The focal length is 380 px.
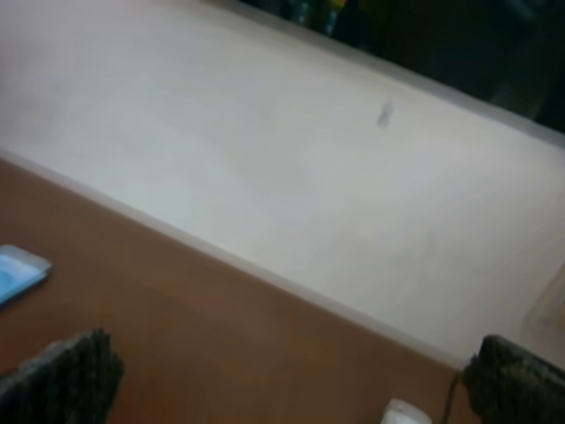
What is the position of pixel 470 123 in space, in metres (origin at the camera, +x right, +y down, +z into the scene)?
(0.273, -0.129, 0.542)

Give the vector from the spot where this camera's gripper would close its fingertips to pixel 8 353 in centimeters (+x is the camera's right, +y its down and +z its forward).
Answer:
(-28.4, 11.1, 30.5)

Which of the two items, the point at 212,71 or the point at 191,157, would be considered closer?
the point at 212,71

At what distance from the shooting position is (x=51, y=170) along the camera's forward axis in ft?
2.40

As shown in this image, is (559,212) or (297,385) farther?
(559,212)

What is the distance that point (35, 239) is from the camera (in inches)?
22.31

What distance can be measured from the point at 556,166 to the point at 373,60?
0.30m

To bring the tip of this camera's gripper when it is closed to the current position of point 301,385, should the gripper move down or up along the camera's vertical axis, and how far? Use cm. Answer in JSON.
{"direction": "down", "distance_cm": 19.2}

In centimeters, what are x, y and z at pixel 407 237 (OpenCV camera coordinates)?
(20.4, 4.1, 61.3)

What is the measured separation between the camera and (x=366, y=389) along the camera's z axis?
20.91 inches

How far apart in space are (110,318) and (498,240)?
1.867 feet

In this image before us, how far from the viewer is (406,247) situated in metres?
0.62

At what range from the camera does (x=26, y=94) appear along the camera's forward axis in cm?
69.7

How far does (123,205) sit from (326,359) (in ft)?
1.49

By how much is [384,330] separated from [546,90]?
449mm

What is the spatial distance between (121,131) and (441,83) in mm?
528

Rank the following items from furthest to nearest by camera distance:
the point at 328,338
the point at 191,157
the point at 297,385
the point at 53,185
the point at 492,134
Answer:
the point at 53,185 > the point at 191,157 > the point at 328,338 > the point at 492,134 > the point at 297,385

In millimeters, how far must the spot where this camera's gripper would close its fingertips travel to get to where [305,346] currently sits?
501

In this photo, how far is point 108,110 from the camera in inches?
26.32

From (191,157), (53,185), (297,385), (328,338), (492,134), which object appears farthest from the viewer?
(53,185)

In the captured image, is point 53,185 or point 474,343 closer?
point 474,343

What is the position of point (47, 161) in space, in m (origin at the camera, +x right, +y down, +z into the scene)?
(-0.440, -0.094, 0.728)

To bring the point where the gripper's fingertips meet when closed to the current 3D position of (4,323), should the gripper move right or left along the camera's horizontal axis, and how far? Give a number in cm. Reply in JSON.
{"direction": "left", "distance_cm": 30.8}

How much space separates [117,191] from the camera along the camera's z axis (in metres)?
0.71

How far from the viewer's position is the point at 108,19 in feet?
2.04

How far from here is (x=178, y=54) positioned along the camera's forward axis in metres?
0.61

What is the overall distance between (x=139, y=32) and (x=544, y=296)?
2.538ft
